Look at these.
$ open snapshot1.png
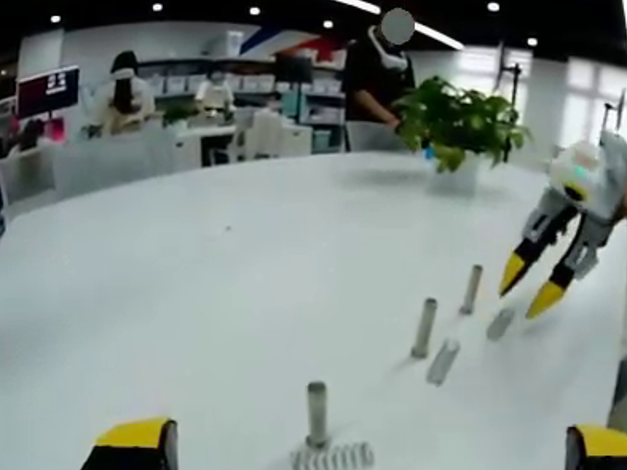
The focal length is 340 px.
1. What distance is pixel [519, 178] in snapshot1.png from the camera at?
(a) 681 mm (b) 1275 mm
b
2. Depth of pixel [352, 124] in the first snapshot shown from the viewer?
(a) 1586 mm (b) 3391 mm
a
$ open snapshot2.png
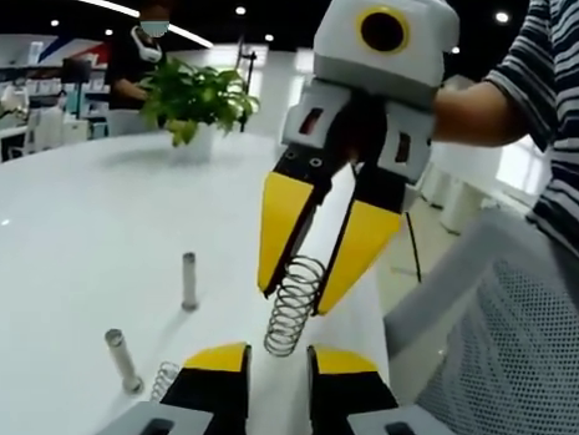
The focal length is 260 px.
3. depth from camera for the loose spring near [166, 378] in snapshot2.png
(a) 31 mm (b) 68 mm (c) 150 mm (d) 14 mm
c
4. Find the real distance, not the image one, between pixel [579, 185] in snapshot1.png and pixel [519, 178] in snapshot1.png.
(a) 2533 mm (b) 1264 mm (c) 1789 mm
b
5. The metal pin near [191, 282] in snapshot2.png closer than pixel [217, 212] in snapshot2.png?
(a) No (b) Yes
b
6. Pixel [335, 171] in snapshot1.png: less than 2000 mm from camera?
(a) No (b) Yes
b
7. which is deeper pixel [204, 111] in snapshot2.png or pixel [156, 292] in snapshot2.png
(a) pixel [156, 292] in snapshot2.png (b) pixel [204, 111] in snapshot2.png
b
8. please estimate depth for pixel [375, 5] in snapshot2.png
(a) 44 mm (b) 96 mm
b
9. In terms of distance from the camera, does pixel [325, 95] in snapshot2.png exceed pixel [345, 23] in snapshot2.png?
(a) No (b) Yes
b
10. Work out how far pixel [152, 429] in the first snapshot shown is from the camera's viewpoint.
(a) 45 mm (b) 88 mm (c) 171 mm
b
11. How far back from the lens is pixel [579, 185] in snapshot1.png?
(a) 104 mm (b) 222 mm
b
